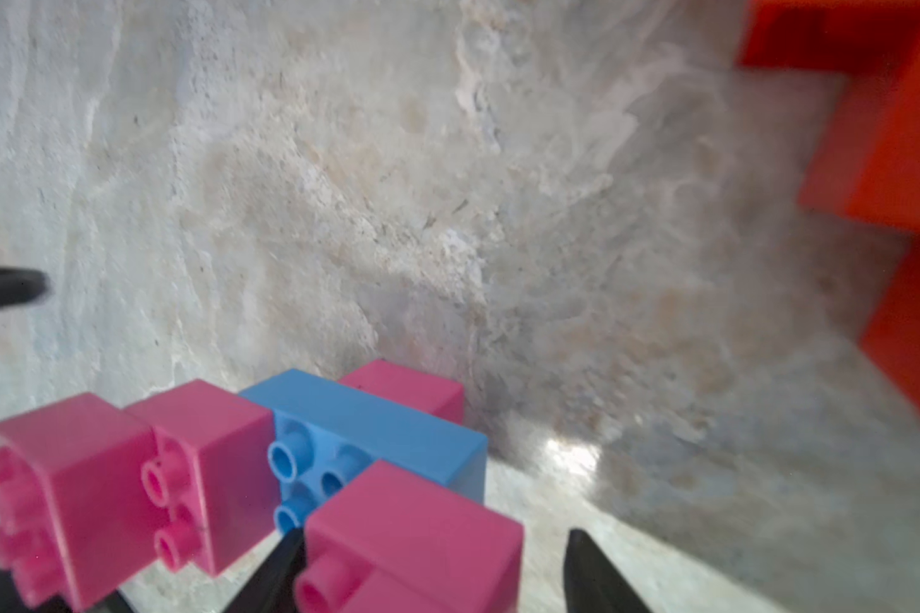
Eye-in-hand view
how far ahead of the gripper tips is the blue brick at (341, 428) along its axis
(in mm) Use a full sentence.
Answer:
The remaining forward travel before the fingers are even with the blue brick at (341, 428) is 10mm.
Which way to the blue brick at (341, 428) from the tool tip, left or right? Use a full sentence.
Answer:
To line up with the blue brick at (341, 428), the gripper must shift left.
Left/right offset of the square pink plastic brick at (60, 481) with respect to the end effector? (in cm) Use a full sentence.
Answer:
For the fingers to line up with the square pink plastic brick at (60, 481), the hand should shift 7.3cm left.
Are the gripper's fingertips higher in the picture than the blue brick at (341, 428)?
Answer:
No.
